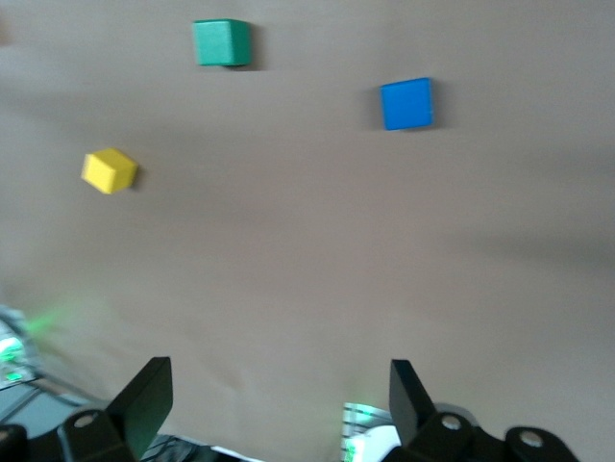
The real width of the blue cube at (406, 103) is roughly 2.2 in.
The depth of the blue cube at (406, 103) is 16.0 in.
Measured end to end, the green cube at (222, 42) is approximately 2.8 in.
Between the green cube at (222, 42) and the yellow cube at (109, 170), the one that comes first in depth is the green cube.
